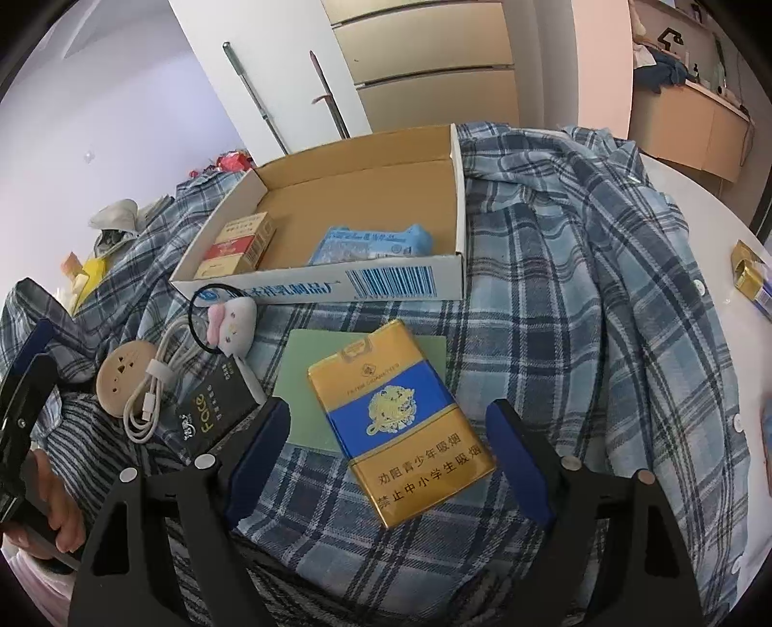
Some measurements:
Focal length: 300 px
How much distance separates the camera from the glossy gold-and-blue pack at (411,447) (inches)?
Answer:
4.4
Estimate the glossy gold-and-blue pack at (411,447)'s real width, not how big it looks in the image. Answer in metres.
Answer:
0.051
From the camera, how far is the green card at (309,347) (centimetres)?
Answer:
16.9
